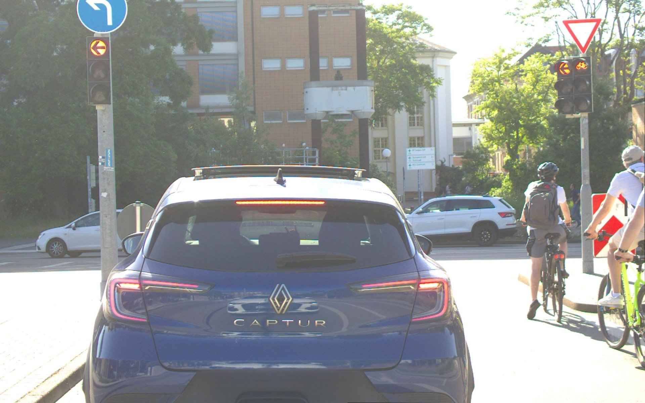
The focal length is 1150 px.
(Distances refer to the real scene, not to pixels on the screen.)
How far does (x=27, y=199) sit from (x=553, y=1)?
3309 cm

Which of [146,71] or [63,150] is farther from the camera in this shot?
[146,71]

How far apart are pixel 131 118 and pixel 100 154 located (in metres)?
2.24

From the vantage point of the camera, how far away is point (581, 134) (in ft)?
128

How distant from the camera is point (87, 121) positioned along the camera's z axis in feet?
169

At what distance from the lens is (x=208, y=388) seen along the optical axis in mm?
4800

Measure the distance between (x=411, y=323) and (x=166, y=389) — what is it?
1080 mm

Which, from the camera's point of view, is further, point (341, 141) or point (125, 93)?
point (341, 141)

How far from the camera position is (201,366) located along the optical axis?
484 centimetres

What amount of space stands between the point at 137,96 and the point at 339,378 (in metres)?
49.4

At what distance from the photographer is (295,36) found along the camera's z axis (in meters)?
79.5

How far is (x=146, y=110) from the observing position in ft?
172

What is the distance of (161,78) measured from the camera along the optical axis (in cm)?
5484

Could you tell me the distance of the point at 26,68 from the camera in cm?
5101

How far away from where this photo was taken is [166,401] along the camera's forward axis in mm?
4837

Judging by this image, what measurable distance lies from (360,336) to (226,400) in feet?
2.05

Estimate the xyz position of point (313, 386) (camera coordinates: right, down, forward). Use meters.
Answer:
(-0.03, 0.78, 4.77)

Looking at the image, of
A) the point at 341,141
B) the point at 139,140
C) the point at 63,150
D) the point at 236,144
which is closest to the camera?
the point at 236,144

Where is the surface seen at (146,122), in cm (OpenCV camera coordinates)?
(-796, -340, 5264)

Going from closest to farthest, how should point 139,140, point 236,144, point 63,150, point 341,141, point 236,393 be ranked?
point 236,393, point 236,144, point 63,150, point 139,140, point 341,141

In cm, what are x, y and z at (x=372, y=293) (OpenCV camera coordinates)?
(23, 42, 502)

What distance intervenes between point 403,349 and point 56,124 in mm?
48045

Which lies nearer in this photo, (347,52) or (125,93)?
(125,93)
